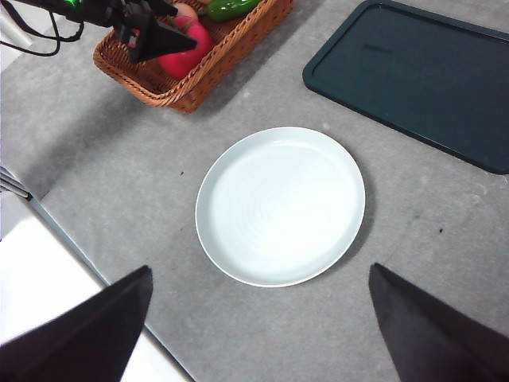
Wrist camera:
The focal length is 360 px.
Input: Give your best guess for how wide the white plate at pixel x=280, y=205 is. I need it in millimetres. Roughly is fine. Number only.
Output: 185
Input: Camera distance of the white plate at pixel x=280, y=205 (millimetres)? Roughly is fine. Number only.
Output: 395
Input: Depth to the dark tray at pixel x=429, y=79, please. I need it in millimetres. Roughly is fine. Number only.
Output: 409
Input: How far off is the white plate at pixel x=280, y=205 from the dark tray at pixel x=429, y=79 (millimetres)? Roughly is fine. Number only.
Output: 223
